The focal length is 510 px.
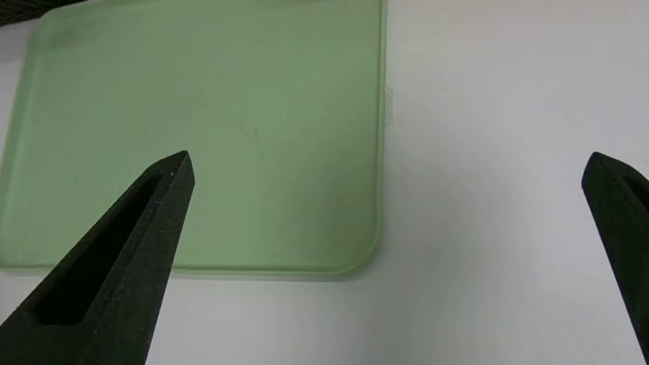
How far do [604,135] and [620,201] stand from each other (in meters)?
0.250

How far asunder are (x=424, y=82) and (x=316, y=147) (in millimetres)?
93

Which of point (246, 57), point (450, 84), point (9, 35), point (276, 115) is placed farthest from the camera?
point (9, 35)

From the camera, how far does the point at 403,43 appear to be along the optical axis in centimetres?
38.9

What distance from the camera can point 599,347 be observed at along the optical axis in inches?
11.27

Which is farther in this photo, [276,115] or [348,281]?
[276,115]

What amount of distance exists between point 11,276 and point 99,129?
15.5 centimetres

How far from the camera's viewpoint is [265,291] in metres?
0.374

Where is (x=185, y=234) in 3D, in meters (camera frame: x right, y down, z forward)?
(-0.111, 0.041, 0.413)

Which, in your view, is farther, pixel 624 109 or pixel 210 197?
pixel 210 197

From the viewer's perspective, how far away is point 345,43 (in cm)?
40.7

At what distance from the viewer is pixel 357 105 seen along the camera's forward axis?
38.7 cm

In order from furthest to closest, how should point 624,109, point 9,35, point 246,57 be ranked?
point 9,35, point 246,57, point 624,109

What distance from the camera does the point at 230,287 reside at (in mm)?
386

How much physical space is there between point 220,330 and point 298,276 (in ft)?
0.239

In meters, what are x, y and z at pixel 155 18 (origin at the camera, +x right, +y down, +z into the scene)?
(-0.159, -0.155, 0.493)

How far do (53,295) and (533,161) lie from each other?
12.14 inches

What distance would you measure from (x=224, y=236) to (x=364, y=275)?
0.117 metres

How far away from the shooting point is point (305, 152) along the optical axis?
0.393 m

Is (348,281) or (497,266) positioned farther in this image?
(348,281)

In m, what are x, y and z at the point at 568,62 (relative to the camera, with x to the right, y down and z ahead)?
(0.164, -0.080, 0.339)

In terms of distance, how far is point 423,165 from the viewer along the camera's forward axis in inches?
14.03

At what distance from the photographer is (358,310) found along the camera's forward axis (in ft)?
1.131
